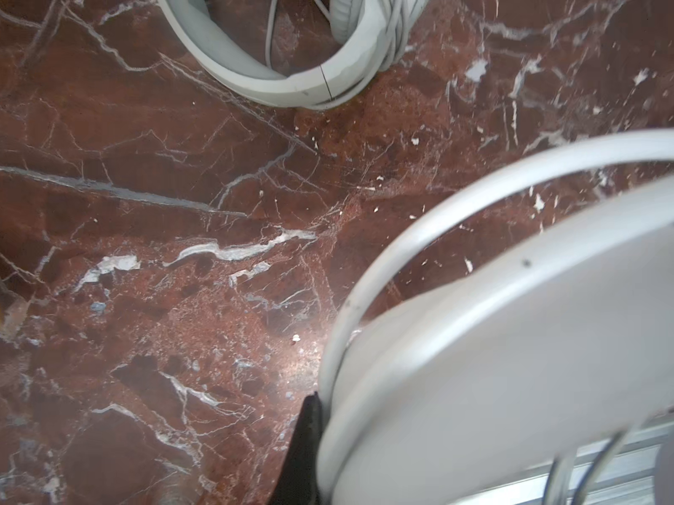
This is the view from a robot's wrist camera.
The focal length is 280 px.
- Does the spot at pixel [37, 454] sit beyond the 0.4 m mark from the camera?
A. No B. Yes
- A.
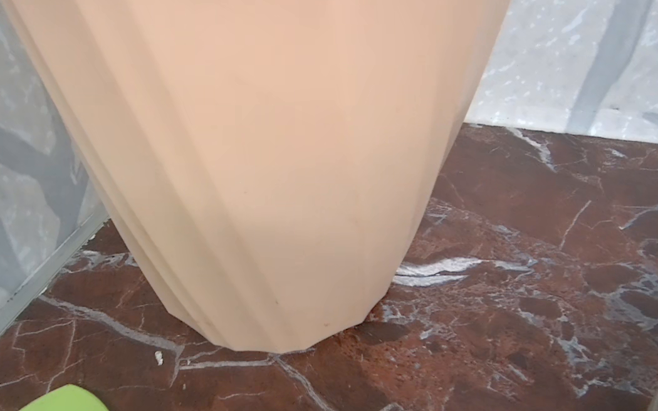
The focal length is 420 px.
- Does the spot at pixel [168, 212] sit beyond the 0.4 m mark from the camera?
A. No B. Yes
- A.
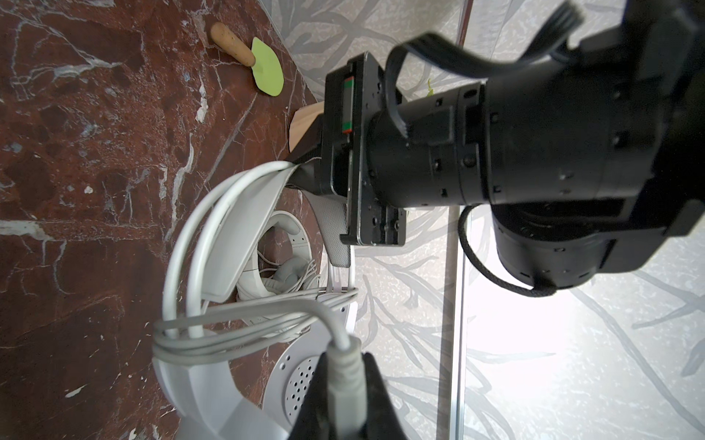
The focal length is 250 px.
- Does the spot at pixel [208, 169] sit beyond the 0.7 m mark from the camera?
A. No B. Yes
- A.
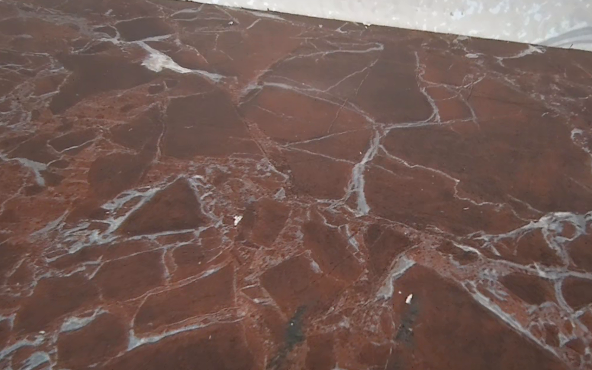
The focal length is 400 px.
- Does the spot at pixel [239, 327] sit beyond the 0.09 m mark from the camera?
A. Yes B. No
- A.
